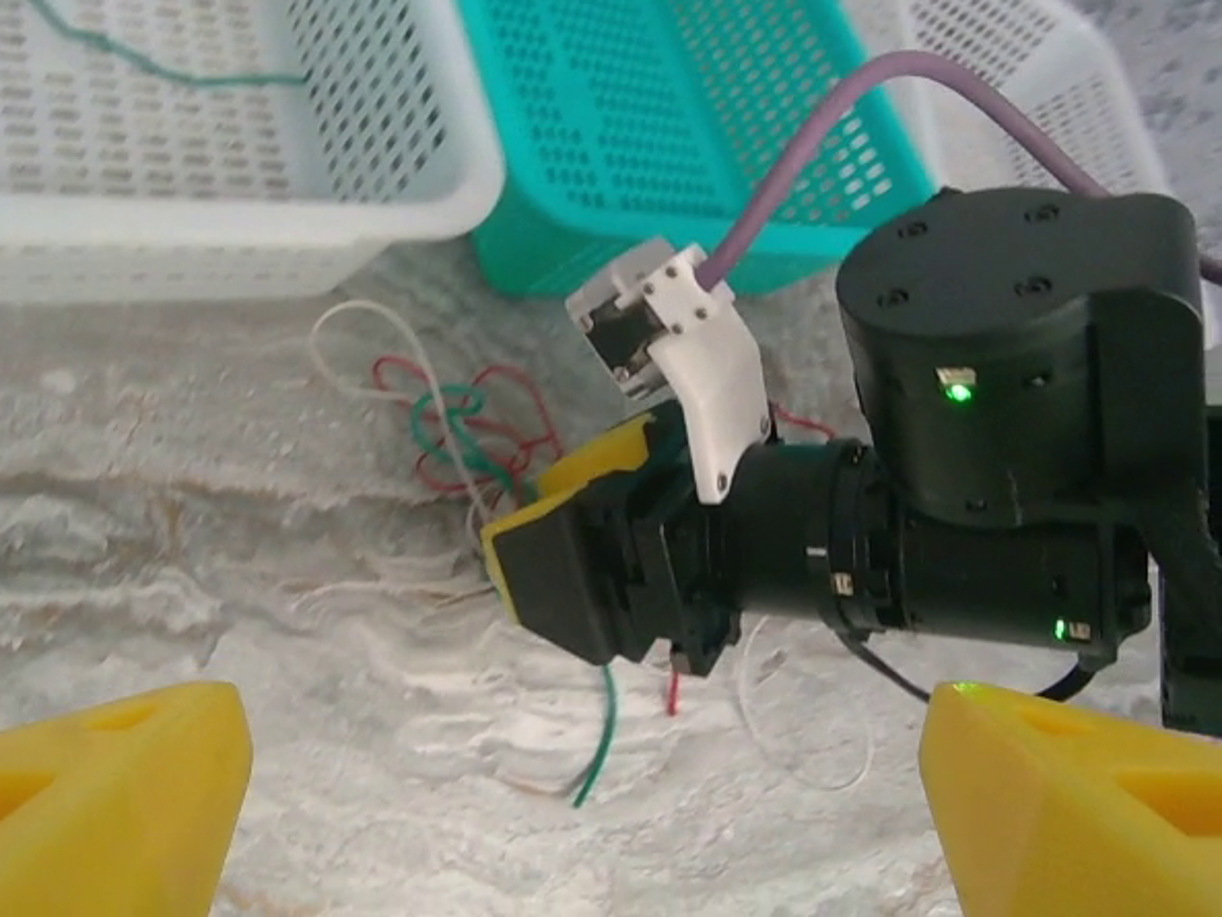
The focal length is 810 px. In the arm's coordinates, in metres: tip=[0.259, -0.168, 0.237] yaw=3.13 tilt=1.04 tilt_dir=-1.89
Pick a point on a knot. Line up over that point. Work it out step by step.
Knot: pixel (456, 425)
Spot straight below the gripper: (279, 831)
Error right in the image ~ 0.047 m
Error up in the image ~ 0.166 m
Image right, in the arm's axes = (cos(yaw), sin(yaw)) = (cos(3.13), sin(3.13)) = (-1.000, 0.012)
Image up, in the arm's axes = (-sin(yaw), cos(yaw)) = (-0.012, -1.000)
Move = error right * image right + error up * image up = 0.047 * (-1.000, 0.012) + 0.166 * (-0.012, -1.000) = (-0.049, -0.165) m
New position = tip + move = (0.259, -0.168) + (-0.049, -0.165) = (0.210, -0.333) m
Length of the move = sqrt((-0.049)**2 + (-0.165)**2) = 0.172 m
Lined up to begin with (within 0.02 m)? 0.172 >= 0.02, so no
